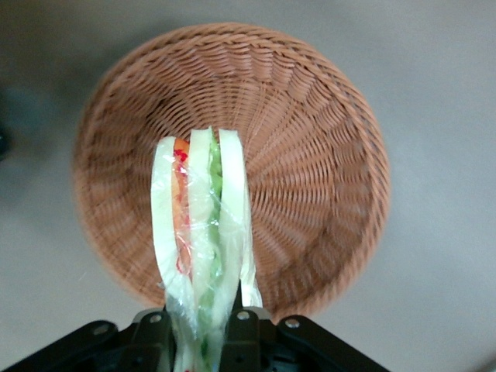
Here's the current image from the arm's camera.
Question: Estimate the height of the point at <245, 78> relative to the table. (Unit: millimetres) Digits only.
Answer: 19

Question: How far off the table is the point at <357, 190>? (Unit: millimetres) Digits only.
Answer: 38

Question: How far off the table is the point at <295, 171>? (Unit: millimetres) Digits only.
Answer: 17

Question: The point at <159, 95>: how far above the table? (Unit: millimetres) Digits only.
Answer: 19

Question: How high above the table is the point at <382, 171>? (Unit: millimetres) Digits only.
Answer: 56

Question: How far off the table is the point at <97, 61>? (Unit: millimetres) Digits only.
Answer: 0

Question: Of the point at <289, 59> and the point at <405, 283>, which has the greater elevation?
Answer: point at <289, 59>

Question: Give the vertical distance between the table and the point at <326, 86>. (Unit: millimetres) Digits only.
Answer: 51

